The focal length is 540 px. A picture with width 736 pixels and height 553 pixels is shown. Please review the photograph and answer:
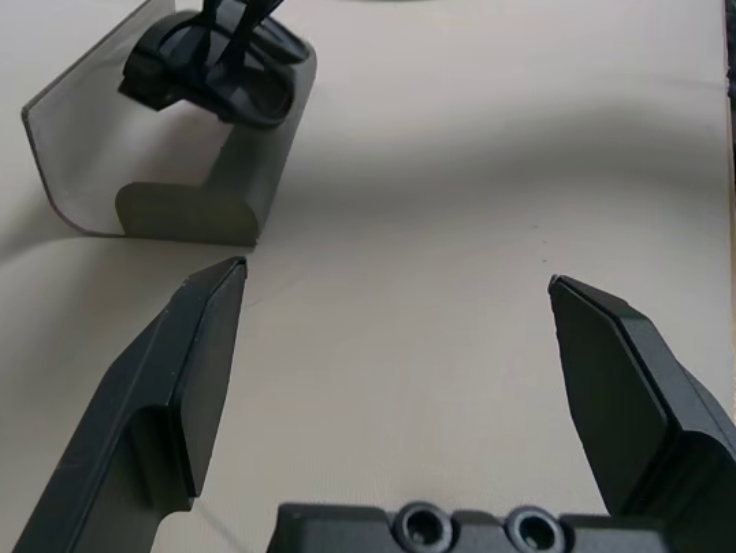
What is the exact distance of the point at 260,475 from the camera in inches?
6.29

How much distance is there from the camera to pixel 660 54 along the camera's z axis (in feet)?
1.20

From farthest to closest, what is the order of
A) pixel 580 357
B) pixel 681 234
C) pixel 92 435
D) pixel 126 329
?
pixel 681 234 → pixel 126 329 → pixel 580 357 → pixel 92 435

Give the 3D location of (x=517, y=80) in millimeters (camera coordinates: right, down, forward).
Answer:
(94, -124, 334)

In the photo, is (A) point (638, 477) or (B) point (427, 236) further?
(B) point (427, 236)

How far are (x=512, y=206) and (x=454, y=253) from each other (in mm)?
44

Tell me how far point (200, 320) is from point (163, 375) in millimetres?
15

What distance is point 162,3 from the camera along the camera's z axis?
276 millimetres

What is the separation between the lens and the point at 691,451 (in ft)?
0.26

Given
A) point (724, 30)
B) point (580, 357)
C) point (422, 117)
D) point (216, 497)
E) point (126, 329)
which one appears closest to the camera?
point (580, 357)

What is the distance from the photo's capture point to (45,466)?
0.522 ft

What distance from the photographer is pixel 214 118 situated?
290 mm

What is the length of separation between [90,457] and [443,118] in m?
0.27

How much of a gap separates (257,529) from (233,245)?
0.11 metres

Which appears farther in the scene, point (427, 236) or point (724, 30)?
point (724, 30)

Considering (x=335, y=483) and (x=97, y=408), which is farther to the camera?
(x=335, y=483)

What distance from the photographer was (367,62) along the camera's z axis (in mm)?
347

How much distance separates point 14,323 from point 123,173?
0.295ft

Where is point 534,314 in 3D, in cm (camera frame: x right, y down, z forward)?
(6.2, 1.4, 20.3)

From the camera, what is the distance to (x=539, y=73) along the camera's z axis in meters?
0.34

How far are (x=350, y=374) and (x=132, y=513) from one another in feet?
0.36

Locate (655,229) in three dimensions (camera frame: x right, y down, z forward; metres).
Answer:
(0.126, -0.021, 0.238)

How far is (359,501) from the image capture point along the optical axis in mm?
155
